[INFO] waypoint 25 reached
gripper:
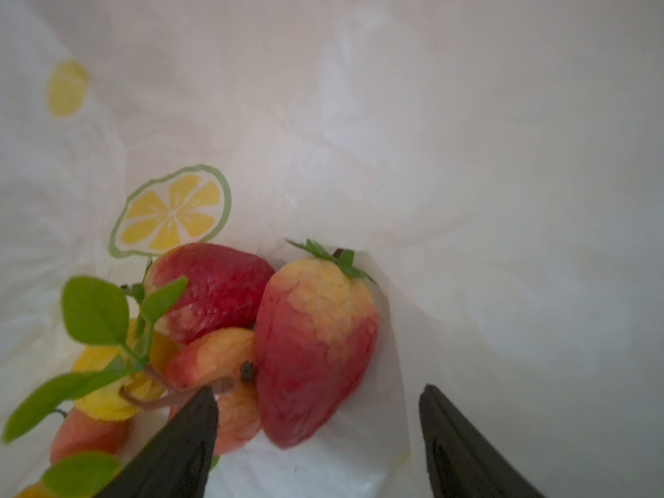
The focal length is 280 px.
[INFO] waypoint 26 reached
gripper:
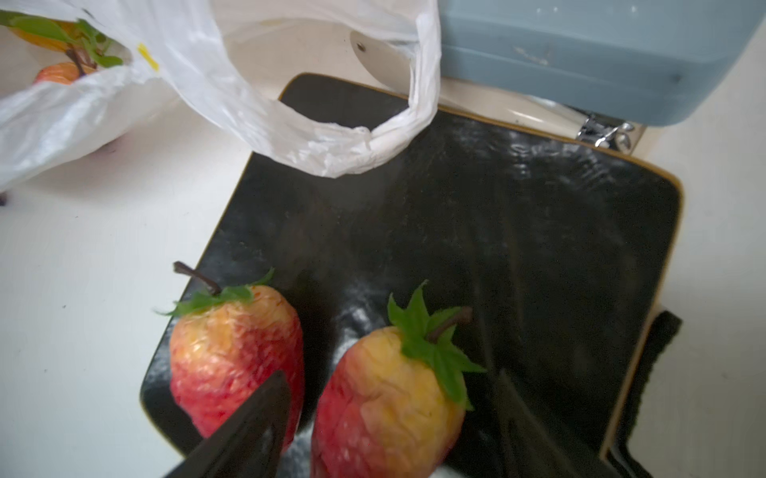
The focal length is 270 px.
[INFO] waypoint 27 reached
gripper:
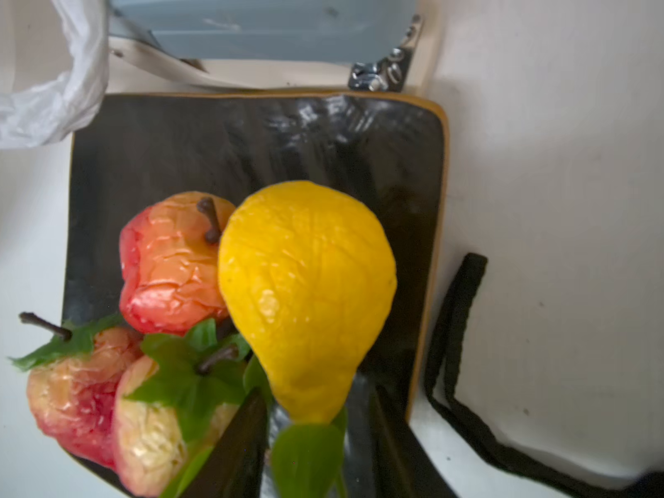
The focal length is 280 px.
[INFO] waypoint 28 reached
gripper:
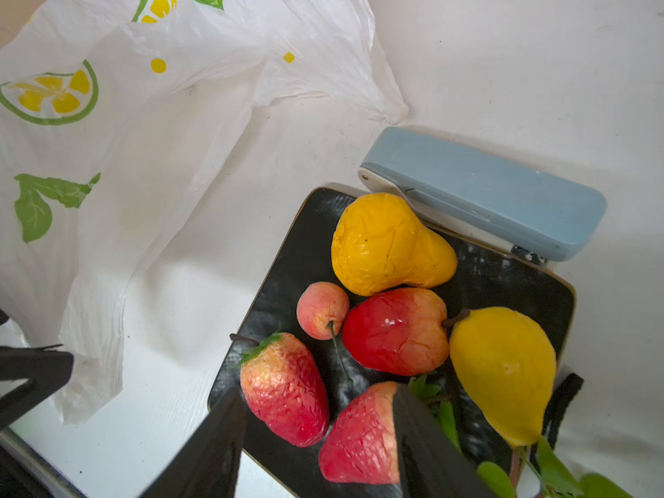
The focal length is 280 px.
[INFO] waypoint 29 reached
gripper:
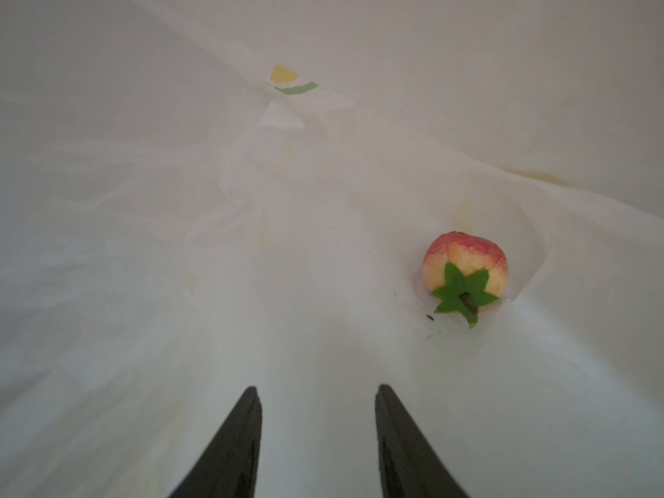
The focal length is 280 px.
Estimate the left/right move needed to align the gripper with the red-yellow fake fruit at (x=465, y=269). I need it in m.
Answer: right: 0.105
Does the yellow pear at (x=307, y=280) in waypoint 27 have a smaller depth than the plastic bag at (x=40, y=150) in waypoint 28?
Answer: Yes.
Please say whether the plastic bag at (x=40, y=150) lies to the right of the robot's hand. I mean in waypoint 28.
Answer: No.
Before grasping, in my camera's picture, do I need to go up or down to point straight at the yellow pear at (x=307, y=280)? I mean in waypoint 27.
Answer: up
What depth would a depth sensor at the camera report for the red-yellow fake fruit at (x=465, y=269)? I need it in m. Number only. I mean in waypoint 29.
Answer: 0.194
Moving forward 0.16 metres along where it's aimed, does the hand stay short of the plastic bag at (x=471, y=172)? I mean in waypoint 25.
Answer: No.
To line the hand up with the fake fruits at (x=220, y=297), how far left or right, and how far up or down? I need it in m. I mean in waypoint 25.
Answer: left: 0.047 and up: 0.002
